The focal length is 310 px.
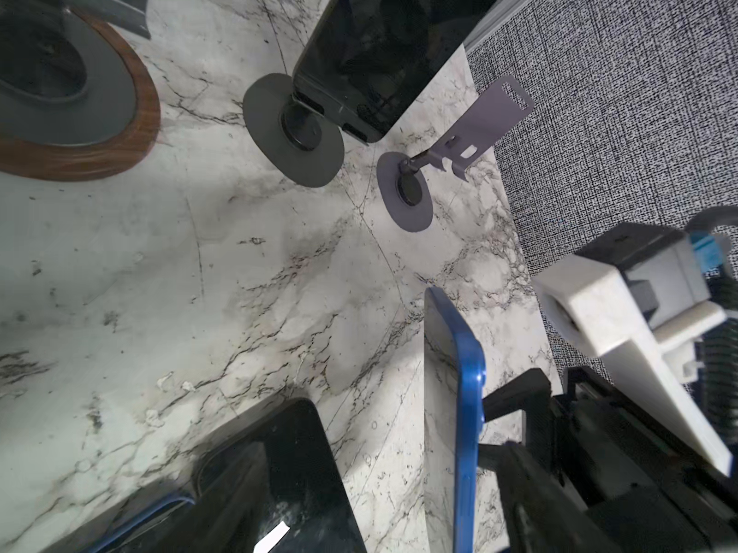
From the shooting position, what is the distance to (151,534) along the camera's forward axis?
13.6 centimetres

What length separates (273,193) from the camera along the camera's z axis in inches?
8.83

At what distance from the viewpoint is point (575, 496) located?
0.158 metres

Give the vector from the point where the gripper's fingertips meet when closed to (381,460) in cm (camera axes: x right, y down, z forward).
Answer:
(0.7, 8.0, 14.2)

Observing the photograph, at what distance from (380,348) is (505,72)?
54.8 cm

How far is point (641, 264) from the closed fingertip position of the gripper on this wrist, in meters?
0.106

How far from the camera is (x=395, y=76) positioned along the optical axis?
19.2 centimetres

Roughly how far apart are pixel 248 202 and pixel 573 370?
0.750 feet

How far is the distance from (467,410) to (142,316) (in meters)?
0.160

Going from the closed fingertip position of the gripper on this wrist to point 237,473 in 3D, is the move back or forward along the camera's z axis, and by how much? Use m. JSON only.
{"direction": "back", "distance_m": 0.017}

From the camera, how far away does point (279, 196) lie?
0.746 feet

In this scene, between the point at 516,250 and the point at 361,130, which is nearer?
the point at 361,130

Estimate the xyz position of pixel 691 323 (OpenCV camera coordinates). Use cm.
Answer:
(11.4, 1.6, 10.4)

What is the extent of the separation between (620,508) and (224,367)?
0.189 metres

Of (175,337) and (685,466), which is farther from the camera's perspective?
(175,337)

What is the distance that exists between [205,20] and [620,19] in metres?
0.549

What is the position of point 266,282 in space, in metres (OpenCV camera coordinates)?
(-0.067, 0.004, 0.207)

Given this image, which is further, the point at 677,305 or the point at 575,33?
the point at 575,33

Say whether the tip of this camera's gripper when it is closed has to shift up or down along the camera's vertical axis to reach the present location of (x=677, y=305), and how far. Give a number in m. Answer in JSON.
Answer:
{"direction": "up", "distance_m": 0.044}

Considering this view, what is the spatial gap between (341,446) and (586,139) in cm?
55.6

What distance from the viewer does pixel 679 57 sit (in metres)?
0.400

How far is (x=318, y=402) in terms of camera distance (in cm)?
21.2

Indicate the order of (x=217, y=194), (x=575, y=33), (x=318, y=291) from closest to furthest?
(x=217, y=194)
(x=318, y=291)
(x=575, y=33)

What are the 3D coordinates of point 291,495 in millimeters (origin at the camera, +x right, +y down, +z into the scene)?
(-45, 119, 179)

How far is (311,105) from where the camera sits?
0.198m

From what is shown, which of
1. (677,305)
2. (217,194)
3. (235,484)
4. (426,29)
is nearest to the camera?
(235,484)

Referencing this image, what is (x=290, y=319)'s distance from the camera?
21.2 centimetres
